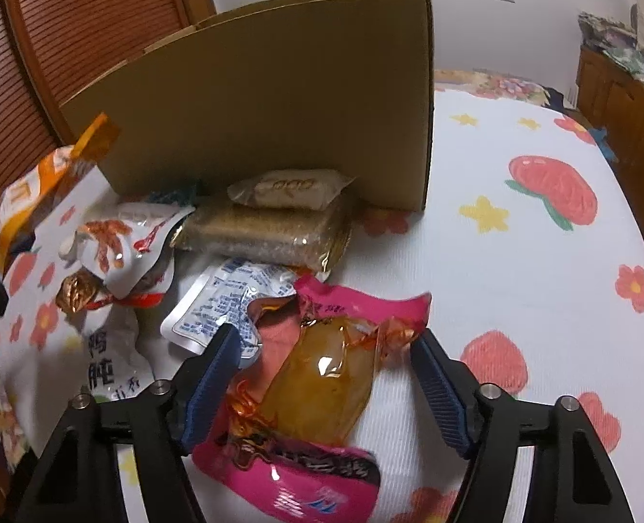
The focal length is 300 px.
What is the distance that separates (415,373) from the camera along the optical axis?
0.353 feet

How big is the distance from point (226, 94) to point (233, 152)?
0.042 metres

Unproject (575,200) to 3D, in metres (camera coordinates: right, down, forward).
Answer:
(0.183, -0.042, 0.152)

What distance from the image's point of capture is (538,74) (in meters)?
1.267

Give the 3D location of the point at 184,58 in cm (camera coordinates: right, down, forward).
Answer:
(-7.2, -10.4, 11.4)

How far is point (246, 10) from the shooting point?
0.262m

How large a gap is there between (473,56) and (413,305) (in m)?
2.066

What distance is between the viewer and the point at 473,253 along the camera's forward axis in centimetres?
14.7

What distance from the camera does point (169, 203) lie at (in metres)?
0.192

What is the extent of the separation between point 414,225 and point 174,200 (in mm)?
166

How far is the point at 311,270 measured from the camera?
0.140 metres

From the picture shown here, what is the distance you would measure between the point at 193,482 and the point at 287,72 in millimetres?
194

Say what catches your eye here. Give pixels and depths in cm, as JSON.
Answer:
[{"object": "small beige pack", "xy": [290, 187], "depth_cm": 14.6}, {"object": "brown block pack", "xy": [266, 230], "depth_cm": 15.0}, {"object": "floral tablecloth", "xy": [525, 269], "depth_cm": 13.4}]

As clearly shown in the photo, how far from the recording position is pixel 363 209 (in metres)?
0.179

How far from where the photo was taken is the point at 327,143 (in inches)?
5.69

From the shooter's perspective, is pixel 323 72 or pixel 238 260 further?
pixel 238 260

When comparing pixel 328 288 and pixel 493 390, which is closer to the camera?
pixel 493 390

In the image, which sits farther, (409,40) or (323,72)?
(323,72)
